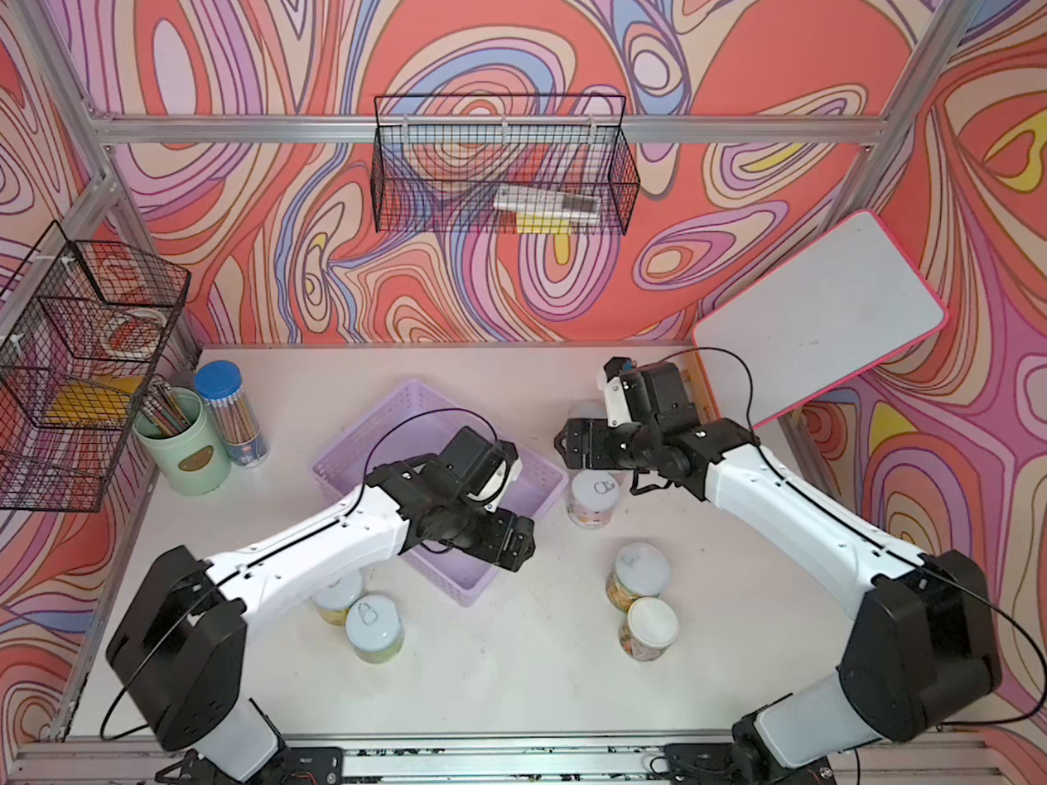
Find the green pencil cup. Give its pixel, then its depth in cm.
(175, 429), 93.9 cm
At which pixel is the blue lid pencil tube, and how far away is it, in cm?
(220, 384), 90.6 cm
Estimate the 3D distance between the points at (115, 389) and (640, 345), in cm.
96.4
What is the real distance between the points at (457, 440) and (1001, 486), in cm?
67.2
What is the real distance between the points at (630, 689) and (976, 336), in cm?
64.3
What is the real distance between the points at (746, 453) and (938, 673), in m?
0.22
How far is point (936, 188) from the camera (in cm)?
84.1
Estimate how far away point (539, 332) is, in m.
1.26
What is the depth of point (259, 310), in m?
1.20
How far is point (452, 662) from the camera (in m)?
0.85
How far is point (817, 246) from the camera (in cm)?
103.6
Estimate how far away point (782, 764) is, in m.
0.63
